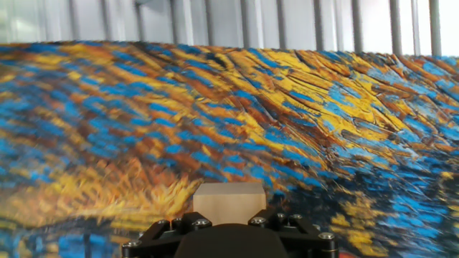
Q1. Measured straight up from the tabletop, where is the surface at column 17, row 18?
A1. It's 0.000 m up.

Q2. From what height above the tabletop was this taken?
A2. It's 0.377 m up.

